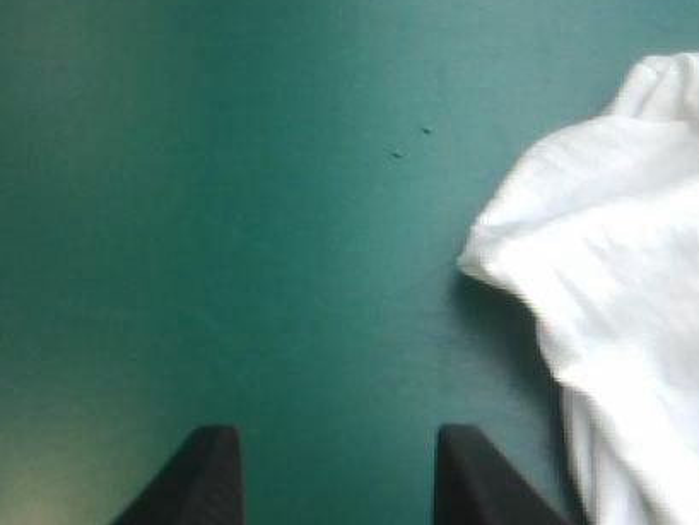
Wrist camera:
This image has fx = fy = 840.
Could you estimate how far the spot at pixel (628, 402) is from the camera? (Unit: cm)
The camera is 23.2 cm from the spot at pixel (628, 402).

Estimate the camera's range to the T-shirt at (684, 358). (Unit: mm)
Somewhere near 240 mm.

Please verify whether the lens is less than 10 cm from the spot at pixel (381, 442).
no

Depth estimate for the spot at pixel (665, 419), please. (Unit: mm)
235 mm.

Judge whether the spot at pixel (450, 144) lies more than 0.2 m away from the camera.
yes

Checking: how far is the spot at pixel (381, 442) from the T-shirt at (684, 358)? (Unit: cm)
Looks like 9.2 cm.

